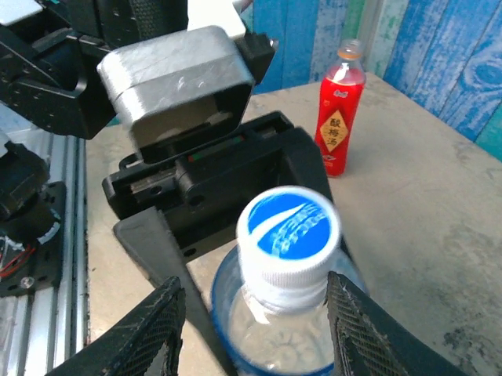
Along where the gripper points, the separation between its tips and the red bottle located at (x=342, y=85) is 356 millimetres.
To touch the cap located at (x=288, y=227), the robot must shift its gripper 9 millimetres right, 22 millimetres up and 3 millimetres forward.
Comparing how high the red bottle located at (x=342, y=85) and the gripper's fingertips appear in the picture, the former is higher.
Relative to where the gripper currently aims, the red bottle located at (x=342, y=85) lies 115 millimetres right and 2 millimetres up.
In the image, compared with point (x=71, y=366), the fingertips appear higher.
